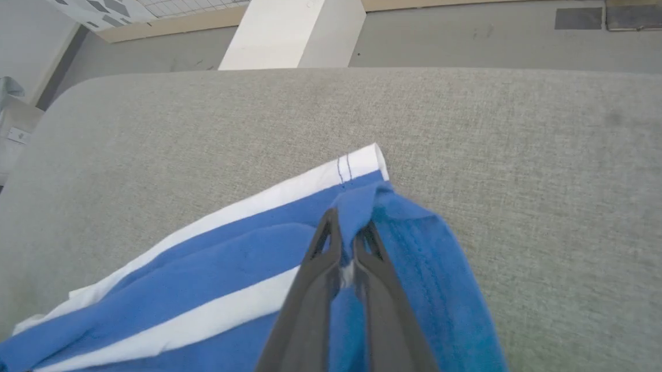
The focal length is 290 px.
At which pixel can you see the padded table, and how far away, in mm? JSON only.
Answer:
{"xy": [544, 157], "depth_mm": 124}

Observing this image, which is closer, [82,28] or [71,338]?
[71,338]

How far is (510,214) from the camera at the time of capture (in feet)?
0.391

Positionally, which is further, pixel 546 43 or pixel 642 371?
pixel 546 43

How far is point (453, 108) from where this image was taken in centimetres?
15.4

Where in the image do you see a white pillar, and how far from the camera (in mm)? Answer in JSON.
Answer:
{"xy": [296, 24], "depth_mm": 573}

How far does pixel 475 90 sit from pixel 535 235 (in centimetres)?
8.4

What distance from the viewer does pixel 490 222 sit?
0.397 ft

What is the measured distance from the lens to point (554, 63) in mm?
467

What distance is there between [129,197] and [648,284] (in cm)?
30.8

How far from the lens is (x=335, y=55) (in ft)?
2.057

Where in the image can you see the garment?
(198, 307)

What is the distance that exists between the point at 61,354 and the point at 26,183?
335mm

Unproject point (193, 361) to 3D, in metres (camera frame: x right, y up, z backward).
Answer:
(-0.064, -0.081, -0.130)

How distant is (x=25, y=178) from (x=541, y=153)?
553 mm

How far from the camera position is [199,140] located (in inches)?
8.87

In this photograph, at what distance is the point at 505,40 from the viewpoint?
52.4 centimetres

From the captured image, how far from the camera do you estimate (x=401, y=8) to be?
651mm

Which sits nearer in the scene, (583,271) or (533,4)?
(583,271)

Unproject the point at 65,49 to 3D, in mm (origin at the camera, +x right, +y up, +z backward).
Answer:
(-1413, 726, -1490)
